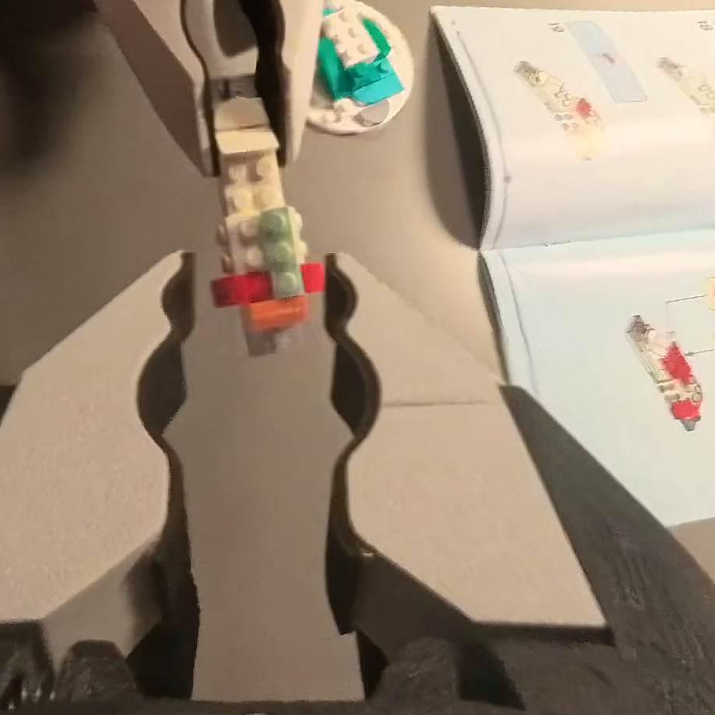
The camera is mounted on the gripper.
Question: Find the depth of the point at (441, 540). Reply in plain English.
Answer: Around 75 mm.

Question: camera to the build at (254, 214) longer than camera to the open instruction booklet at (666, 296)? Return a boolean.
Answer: False

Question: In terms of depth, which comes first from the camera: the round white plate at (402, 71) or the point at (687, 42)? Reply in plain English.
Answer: The round white plate at (402, 71) is closest.

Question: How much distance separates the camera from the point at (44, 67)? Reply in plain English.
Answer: Maybe 228 mm.

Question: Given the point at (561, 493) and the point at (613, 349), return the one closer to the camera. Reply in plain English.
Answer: The point at (561, 493) is in front.

